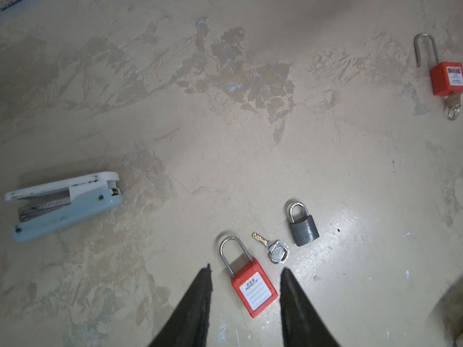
(1) Please identify whether the small key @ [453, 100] or the dark padlock @ [304, 230] is closer to the gripper's fingertips.
Solution: The dark padlock
(2) The red padlock @ [252, 284] doesn't move. Which direction in the frame, up or down, does the dark padlock @ [304, 230] have to travel to reach it?
Solution: Down
(3) Is the small key to the left or right of the red padlock @ [252, 284] in the image?
Solution: Right
(4) So if the arm pushes the gripper 0.04 meters forward, do the fingertips end up past the red padlock @ [252, 284] or not? True or false?
Solution: False
